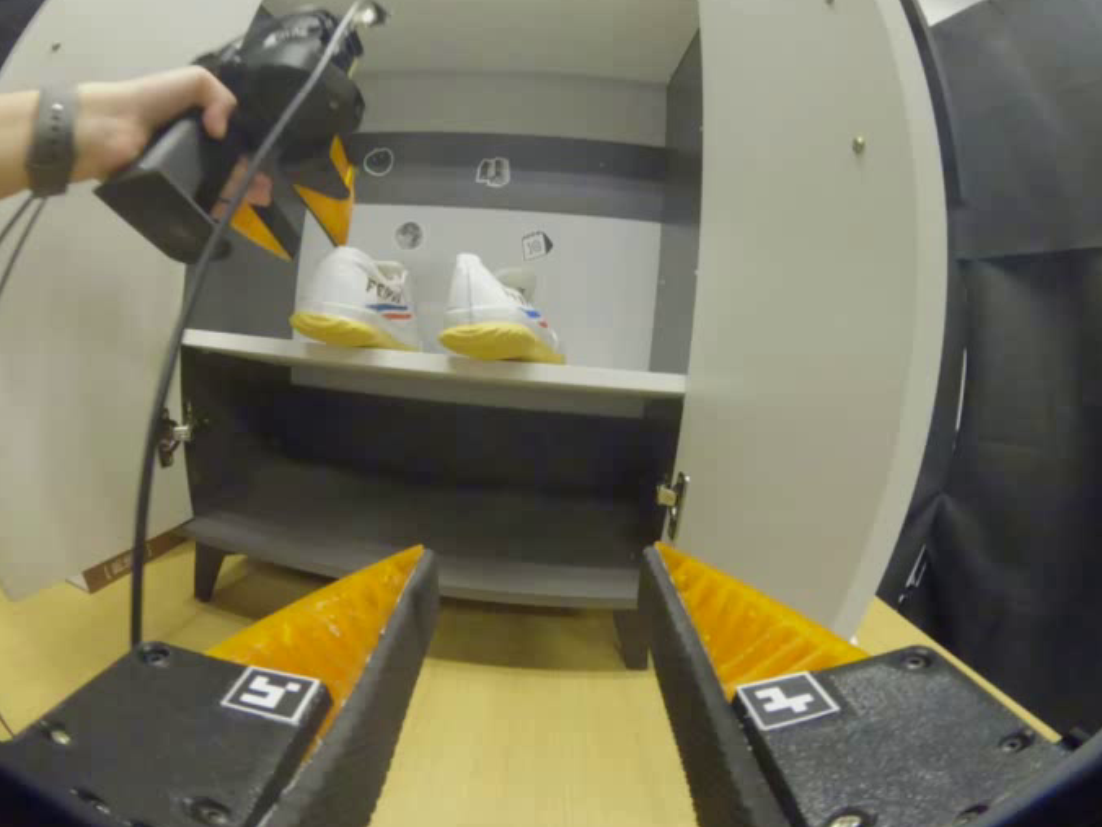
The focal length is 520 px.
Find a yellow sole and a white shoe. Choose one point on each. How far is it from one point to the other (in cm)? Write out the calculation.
Yellow sole: at (494, 343), depth ≈ 38.4 cm
White shoe: at (357, 302), depth ≈ 38.6 cm
Gap across the image ≈ 11.4 cm
Depth gap = 38.6 − 38.4 = 0.2 cm
Distance = √(gap across the image² + depth gap²) = √(11.4² + 0.2²) = 11.4 cm
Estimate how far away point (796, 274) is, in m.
0.242
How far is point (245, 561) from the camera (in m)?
0.529
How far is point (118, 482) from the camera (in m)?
0.319
